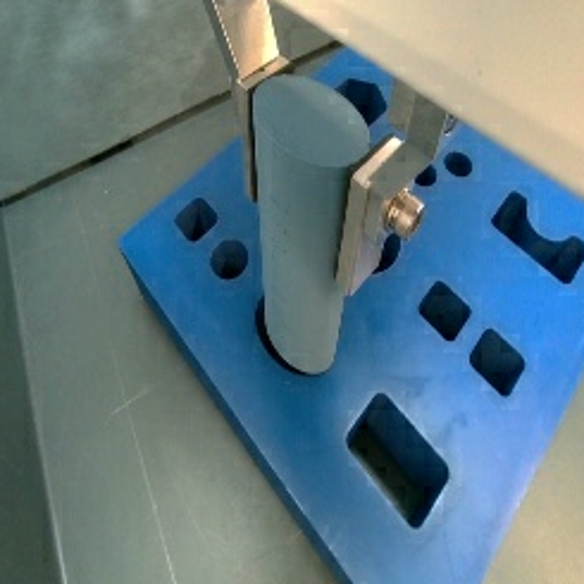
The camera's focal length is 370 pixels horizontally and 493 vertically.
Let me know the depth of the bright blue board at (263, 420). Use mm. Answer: ~183 mm
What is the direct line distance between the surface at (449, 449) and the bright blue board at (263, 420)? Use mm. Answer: ~89 mm
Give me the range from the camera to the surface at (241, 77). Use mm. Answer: ~130 mm
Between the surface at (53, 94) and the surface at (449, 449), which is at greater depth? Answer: The surface at (53, 94)
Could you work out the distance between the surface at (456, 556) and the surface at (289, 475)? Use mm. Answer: ~76 mm
